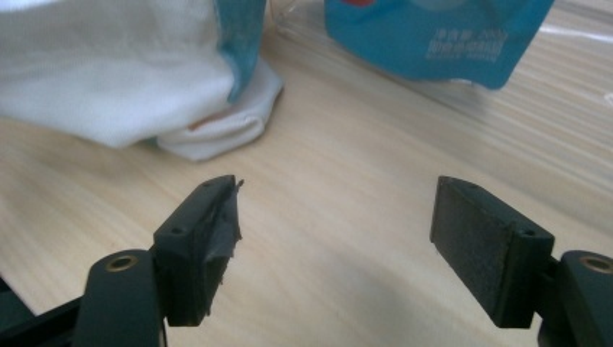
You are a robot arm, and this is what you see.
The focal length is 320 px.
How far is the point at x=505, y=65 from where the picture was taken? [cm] 16cm
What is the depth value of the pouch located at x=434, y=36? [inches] 6in
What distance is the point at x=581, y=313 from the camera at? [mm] 53mm
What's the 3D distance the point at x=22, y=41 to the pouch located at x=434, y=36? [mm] 179mm
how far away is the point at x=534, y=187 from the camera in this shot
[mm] 155mm
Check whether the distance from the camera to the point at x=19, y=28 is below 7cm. No
